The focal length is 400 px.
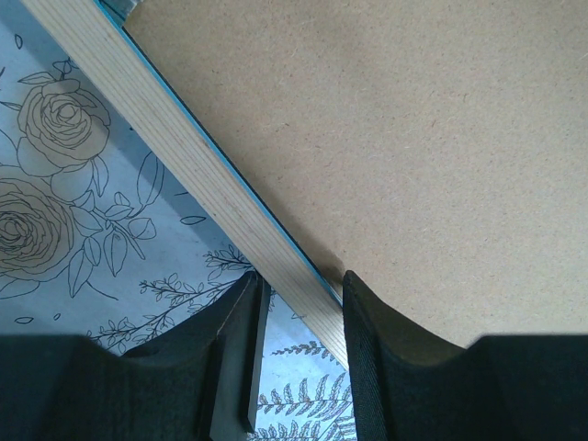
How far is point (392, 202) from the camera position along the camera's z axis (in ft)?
0.474

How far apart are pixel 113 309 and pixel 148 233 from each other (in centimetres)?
3.4

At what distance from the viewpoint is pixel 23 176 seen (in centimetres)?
13.2

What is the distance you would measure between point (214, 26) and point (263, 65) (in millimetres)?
18

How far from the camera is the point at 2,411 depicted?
0.102 feet

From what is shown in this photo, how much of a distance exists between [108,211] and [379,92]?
0.334 ft

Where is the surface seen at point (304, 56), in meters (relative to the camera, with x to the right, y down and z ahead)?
(0.003, -0.052, 0.125)

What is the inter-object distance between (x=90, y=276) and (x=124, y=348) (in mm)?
33

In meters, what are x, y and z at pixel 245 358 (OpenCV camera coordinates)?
(-0.012, 0.035, 0.100)

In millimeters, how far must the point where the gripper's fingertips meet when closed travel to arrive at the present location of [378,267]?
30

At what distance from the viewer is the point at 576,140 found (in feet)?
0.483

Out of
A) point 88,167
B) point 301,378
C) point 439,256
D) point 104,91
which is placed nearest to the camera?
point 104,91

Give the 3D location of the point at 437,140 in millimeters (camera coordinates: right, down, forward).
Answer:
(51, -29, 139)

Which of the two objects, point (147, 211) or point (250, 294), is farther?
point (147, 211)

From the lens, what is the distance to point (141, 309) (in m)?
0.154

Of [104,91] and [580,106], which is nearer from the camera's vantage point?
[104,91]

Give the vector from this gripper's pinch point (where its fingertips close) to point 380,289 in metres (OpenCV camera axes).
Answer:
(0.032, 0.007, 0.007)

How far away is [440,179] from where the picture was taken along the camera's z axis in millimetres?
144

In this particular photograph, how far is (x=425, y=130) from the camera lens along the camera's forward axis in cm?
13.7

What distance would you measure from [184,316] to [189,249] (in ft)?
0.095

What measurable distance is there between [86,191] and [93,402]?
0.375 feet

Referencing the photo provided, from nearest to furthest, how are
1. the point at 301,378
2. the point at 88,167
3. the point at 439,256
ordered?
the point at 88,167 < the point at 439,256 < the point at 301,378

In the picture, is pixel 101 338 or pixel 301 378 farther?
pixel 301 378

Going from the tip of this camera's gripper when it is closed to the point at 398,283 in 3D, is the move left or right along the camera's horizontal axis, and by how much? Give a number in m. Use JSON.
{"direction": "right", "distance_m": 0.039}

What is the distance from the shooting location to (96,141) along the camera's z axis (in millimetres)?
132

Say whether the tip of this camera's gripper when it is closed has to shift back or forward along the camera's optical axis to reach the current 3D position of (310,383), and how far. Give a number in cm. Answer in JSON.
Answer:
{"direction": "forward", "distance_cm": 2.9}

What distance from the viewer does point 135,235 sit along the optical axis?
0.144 metres
